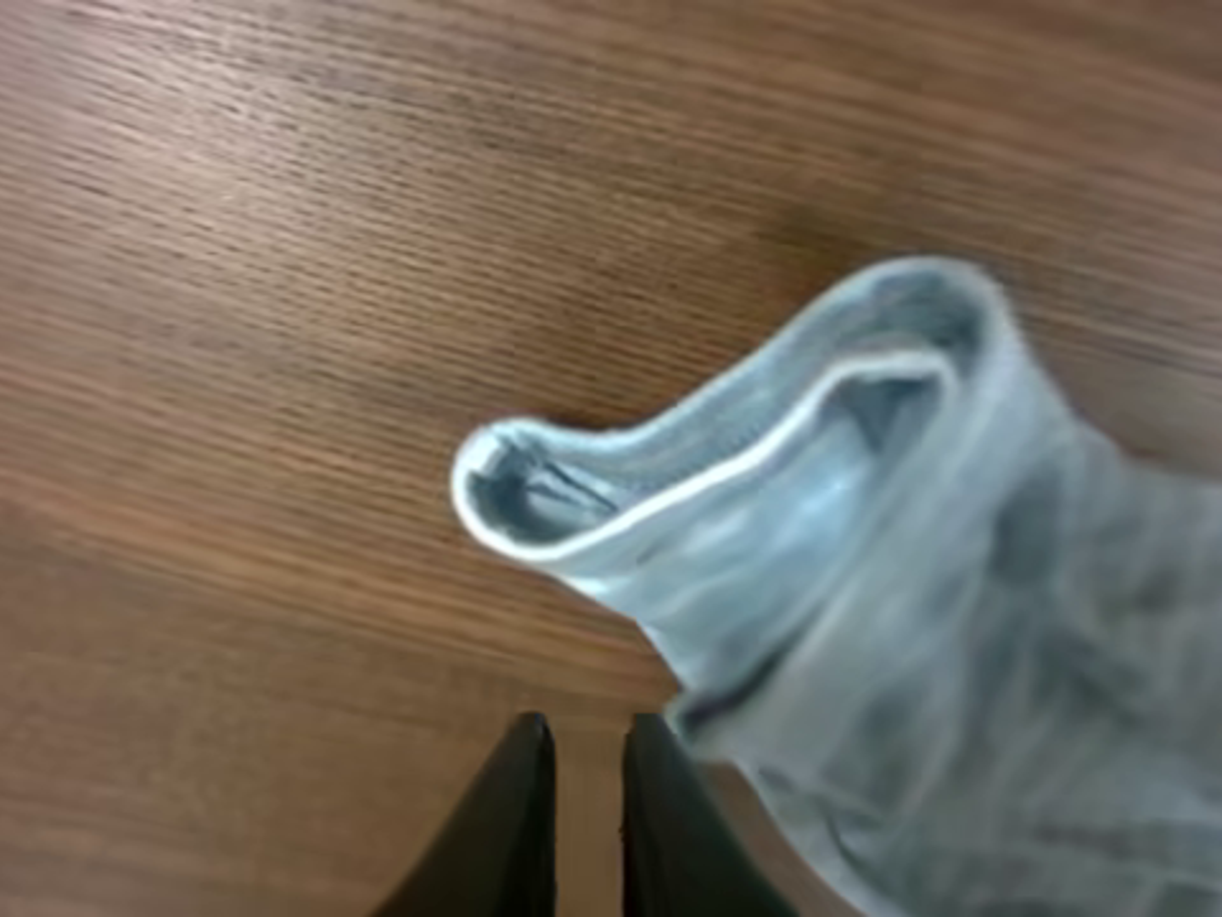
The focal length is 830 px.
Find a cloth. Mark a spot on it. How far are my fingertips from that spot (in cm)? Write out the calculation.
Where the fingertips would meet: at (589, 753), depth ~ 9.5 cm
Cloth: at (1039, 663), depth ~ 17.2 cm
Ahead = object depth - fingertip depth = 17.2 - 9.5 = 7.7 cm
Right of the fingertips ~ 9.4 cm
Down from the fingertips ~ 0.9 cm
Straight-line distance = sqrt(ahead**2 + right**2 + down**2) = sqrt(7.7**2 + 9.4**2 + 0.9**2) = 12.2 cm
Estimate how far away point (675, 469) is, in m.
0.153
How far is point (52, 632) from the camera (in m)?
0.175
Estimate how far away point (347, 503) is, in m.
0.168
